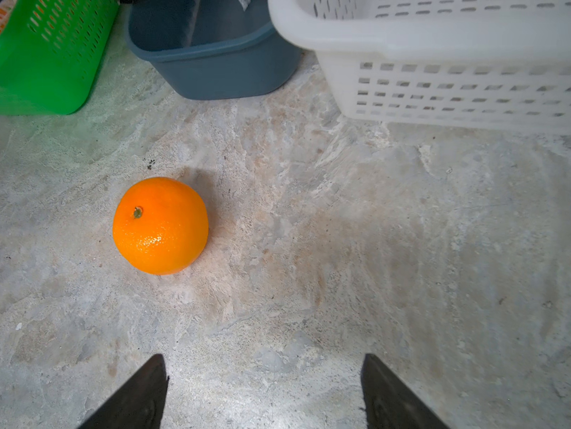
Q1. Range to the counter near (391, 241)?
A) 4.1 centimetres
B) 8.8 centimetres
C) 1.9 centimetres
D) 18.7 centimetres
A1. D

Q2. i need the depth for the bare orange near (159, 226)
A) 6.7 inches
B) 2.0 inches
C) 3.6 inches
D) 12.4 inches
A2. A

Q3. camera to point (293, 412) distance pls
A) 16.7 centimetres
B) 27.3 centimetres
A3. A

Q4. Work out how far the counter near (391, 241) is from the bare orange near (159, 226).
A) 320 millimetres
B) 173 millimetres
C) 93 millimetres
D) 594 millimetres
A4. B

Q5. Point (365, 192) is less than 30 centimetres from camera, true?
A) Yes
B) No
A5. A

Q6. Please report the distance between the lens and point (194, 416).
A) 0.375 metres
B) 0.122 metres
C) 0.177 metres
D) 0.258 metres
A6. C

